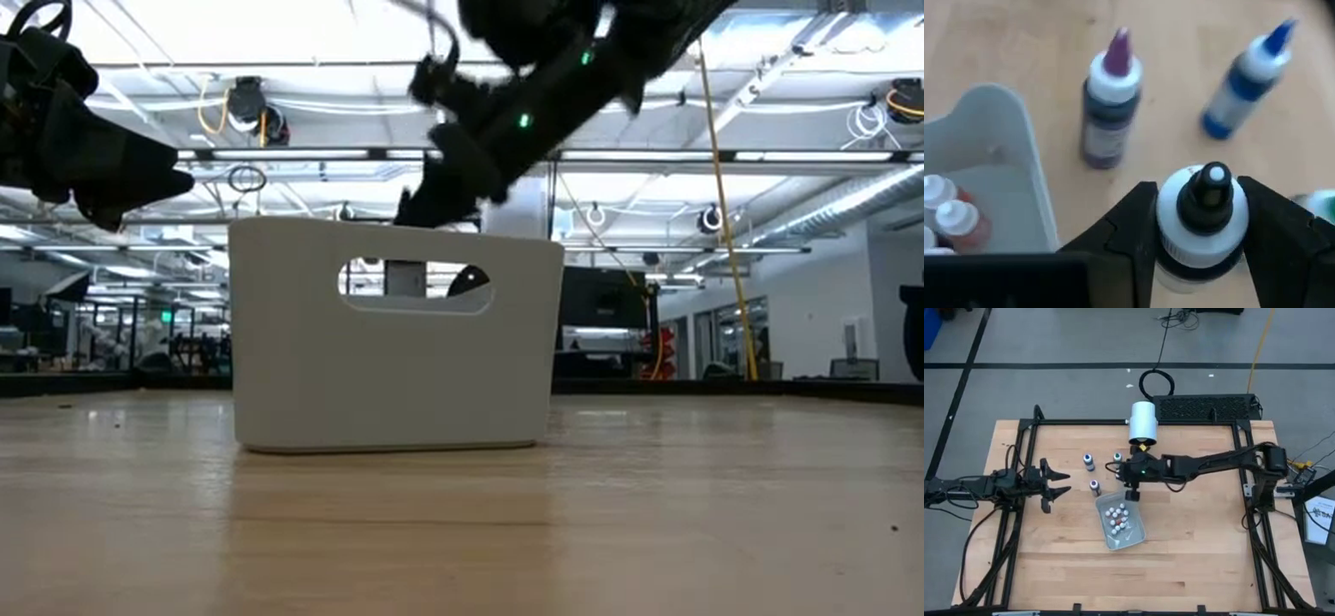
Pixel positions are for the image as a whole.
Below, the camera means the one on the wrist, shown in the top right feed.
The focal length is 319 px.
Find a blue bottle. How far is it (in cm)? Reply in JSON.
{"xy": [1244, 84], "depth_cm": 22.3}
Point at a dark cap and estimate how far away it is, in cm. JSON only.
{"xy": [1205, 207], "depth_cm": 7.6}
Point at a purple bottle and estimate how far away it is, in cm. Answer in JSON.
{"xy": [1108, 104], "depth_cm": 17.7}
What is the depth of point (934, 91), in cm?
23.3
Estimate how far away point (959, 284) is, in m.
0.04
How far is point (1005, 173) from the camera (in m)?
0.22
